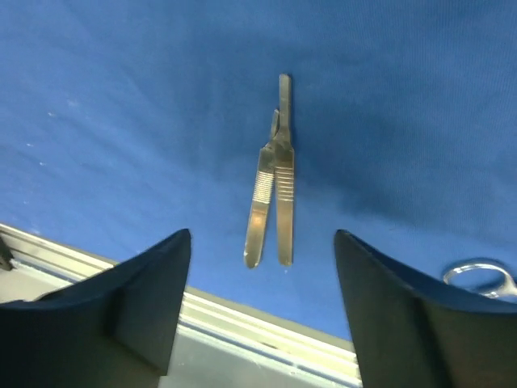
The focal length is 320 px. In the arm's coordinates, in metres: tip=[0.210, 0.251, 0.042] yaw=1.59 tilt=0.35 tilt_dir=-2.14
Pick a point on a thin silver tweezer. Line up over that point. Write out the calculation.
Thin silver tweezer: at (277, 153)
Going straight down, the gripper lands at: (278, 200)
Offset right in the image ≈ 0.000 m
Offset up in the image ≈ 0.030 m
Image right, in the arm's axes = (cos(yaw), sin(yaw)) = (cos(1.59), sin(1.59)) = (-0.019, 1.000)
Image up, in the arm's axes = (-sin(yaw), cos(yaw)) = (-1.000, -0.019)
Move = offset right * image right + offset up * image up = 0.000 * (-0.019, 1.000) + 0.030 * (-1.000, -0.019) = (-0.030, -0.001) m
Goal = tip + move = (0.210, 0.251) + (-0.030, -0.001) = (0.180, 0.250) m
Distance to move = sqrt((-0.030)^2 + (-0.001)^2) = 0.030 m
Lined up already (within 0.02 m)? 0.030 >= 0.02, so no
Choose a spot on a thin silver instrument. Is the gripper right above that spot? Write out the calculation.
Thin silver instrument: at (505, 287)
Going straight down, the gripper lands at: (278, 200)
Offset right in the image ≈ 0.121 m
Offset up in the image ≈ -0.027 m
Image right, in the arm's axes = (cos(yaw), sin(yaw)) = (cos(1.59), sin(1.59)) = (-0.019, 1.000)
Image up, in the arm's axes = (-sin(yaw), cos(yaw)) = (-1.000, -0.019)
Move = offset right * image right + offset up * image up = 0.121 * (-0.019, 1.000) + (-0.027) * (-1.000, -0.019) = (0.025, 0.122) m
Goal = tip + move = (0.210, 0.251) + (0.025, 0.122) = (0.235, 0.373) m
Distance to move = sqrt(0.025^2 + 0.122^2) = 0.125 m
Lined up (within 0.02 m)? 0.125 >= 0.02, so no
